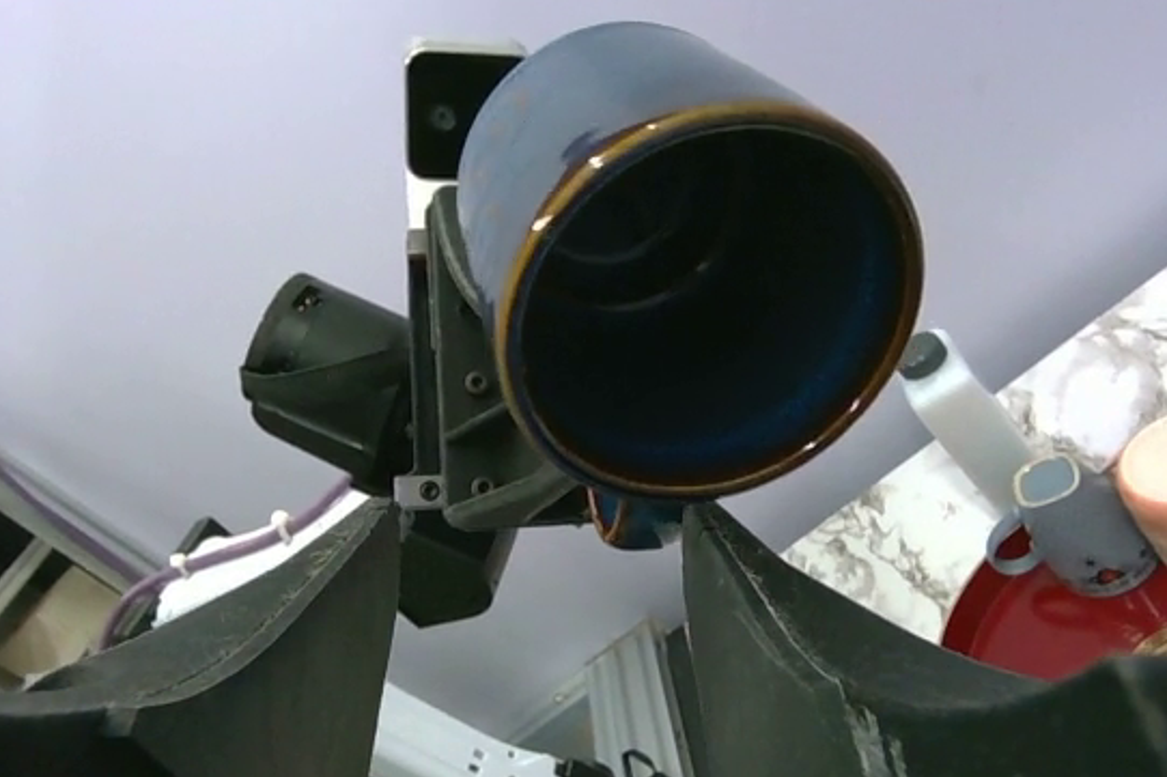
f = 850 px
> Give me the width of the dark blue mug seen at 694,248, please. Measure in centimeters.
About 6 cm.
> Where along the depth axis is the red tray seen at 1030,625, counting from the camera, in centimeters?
Around 59 cm.
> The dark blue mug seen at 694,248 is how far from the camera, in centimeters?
Estimated at 17 cm.
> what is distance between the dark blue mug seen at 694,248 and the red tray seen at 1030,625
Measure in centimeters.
55 cm or so.
